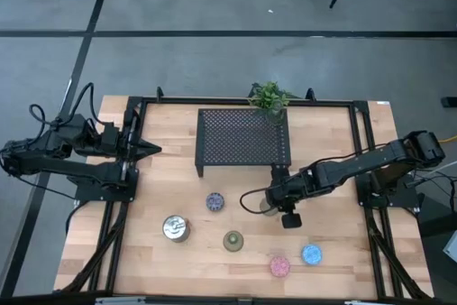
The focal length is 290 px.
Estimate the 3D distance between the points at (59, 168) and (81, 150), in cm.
24.9
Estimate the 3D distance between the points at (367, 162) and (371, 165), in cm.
1.2
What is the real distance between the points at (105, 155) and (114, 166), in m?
0.05
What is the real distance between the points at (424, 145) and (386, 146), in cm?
8.9
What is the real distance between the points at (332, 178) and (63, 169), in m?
0.79
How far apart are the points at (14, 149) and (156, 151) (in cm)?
38.2
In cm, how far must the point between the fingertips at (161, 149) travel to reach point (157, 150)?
1.2
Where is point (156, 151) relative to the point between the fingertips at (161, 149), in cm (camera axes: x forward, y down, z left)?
-0.9, 0.4, 1.1
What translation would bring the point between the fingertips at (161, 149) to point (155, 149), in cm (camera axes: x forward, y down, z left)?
-0.8, 0.0, 1.3
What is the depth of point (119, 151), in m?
0.69
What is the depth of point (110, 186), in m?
0.91
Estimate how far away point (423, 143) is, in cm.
67.7
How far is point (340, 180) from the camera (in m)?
0.72
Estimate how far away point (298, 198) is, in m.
0.82
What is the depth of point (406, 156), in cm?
65.6
